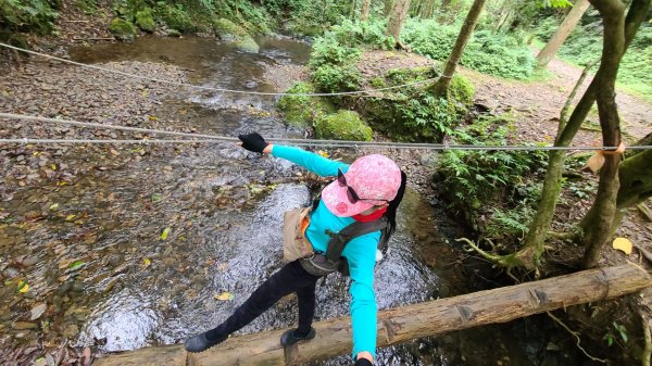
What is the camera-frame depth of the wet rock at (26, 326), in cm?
316.8
